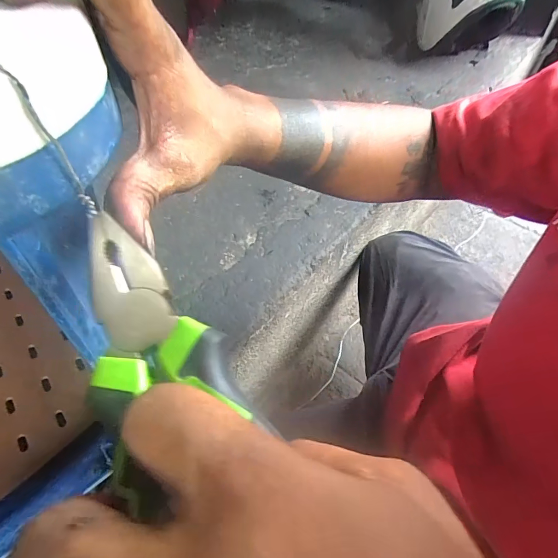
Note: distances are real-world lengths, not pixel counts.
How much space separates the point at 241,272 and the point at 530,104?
0.365m

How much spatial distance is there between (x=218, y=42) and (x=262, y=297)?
29.33 inches

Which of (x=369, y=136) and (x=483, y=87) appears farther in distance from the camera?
(x=483, y=87)

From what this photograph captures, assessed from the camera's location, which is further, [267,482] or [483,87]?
[483,87]

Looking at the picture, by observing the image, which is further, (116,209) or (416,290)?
(416,290)

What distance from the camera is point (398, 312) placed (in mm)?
538

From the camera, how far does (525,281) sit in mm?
278

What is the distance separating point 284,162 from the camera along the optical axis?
25.5 centimetres

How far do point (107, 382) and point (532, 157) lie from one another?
296 millimetres

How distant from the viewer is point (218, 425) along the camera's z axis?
86 millimetres

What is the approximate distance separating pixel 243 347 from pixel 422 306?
0.839ft

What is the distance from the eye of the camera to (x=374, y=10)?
902 mm

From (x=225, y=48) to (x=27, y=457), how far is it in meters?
0.940

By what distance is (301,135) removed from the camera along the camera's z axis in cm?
24.8

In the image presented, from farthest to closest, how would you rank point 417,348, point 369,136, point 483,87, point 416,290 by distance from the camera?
point 483,87
point 416,290
point 417,348
point 369,136

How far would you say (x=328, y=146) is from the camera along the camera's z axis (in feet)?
0.864

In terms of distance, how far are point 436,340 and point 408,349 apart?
39 mm

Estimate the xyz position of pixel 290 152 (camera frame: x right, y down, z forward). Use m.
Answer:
(0.008, -0.086, 0.248)

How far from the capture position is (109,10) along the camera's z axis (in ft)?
0.433

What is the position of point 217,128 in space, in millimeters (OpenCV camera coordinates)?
(-33, -81, 194)

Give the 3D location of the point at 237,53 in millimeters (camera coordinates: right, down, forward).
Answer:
(-102, -556, 891)

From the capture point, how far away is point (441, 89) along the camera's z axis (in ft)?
2.643

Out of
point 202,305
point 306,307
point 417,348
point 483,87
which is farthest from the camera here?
point 483,87
